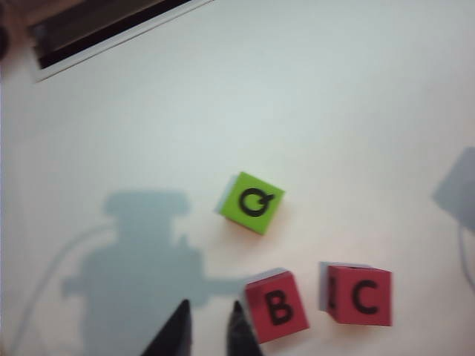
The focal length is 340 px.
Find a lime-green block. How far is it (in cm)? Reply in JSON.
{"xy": [253, 200], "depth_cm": 34.5}
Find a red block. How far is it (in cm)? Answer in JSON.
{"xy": [272, 297], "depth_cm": 32.7}
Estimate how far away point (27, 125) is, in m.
0.429
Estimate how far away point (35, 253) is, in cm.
39.8
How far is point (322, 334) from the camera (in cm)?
36.5
